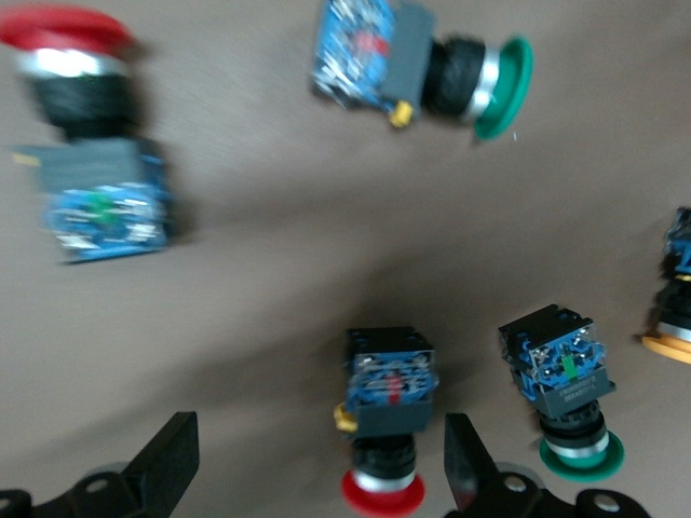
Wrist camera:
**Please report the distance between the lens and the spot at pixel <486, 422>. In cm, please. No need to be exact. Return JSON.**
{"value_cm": 22}

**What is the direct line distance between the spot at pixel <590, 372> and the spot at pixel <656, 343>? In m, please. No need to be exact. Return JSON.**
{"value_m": 0.06}

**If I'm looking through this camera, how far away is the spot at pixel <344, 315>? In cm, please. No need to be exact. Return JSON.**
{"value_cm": 19}

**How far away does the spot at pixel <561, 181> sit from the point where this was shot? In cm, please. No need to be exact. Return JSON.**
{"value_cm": 20}

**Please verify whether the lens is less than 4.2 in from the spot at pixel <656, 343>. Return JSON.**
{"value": false}

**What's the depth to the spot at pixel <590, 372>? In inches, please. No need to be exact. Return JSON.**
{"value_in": 7}

